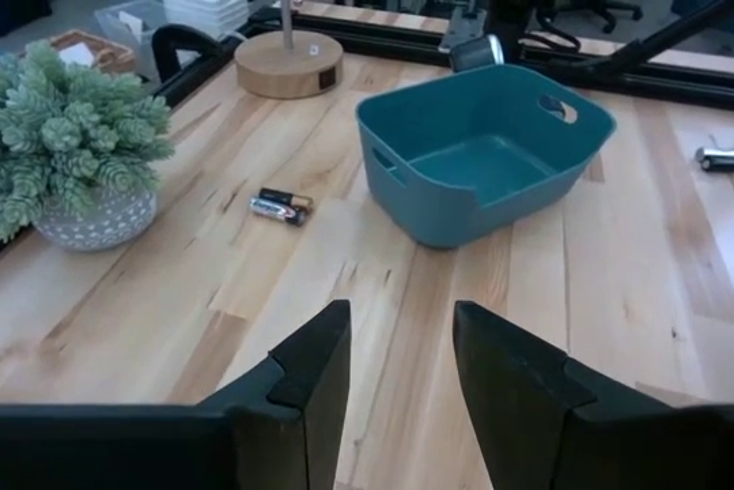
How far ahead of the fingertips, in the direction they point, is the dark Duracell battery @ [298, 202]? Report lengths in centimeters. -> 28.4 centimeters
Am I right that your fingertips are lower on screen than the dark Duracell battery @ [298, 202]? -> yes
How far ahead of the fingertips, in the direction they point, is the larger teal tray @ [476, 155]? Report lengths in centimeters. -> 36.8 centimeters
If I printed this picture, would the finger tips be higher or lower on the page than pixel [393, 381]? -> higher
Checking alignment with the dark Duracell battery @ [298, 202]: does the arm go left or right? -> left
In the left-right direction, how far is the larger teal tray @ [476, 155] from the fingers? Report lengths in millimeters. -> 108 millimeters right
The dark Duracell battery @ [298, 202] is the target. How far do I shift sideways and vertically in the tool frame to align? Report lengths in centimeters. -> 6.7 centimeters left, 3.9 centimeters down
